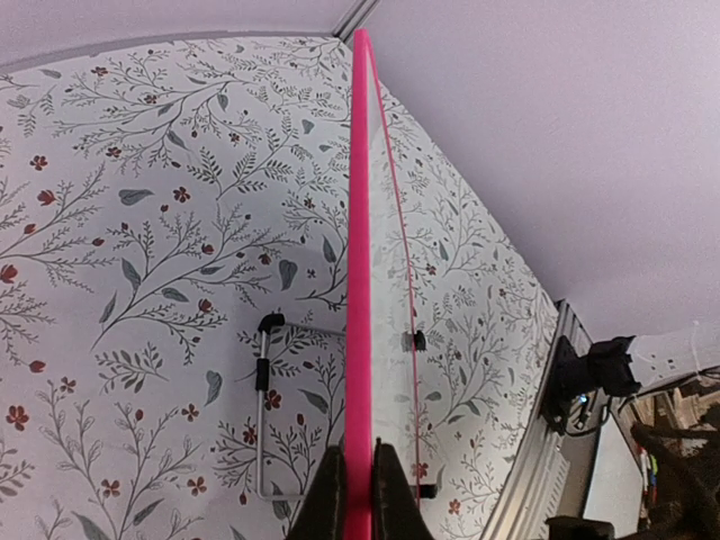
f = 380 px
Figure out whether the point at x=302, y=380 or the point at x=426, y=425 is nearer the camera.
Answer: point at x=302, y=380
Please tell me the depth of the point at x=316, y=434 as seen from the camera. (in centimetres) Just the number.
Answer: 29.8
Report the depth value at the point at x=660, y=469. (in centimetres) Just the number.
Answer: 67.5
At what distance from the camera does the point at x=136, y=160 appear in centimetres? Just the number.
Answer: 31.1
